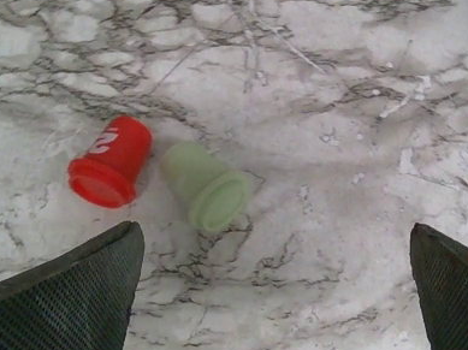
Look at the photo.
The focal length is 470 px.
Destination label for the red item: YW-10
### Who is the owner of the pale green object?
The photo does not show who owns the pale green object.

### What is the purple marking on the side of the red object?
The marking is white, not purple.

### how long is the thing, the loose red capsule at (112, 162)
Measure in m.
About 0.048 m

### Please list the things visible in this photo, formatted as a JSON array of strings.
["red cup-shaped object with a white marking", "pale green cup-shaped object", "marble-patterned surface", "two dark textured gripper fingers"]

### The loose red capsule at (112, 162) width, in m?
About 0.029 m

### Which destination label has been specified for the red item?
The specified destination label for the red item is YW-10.

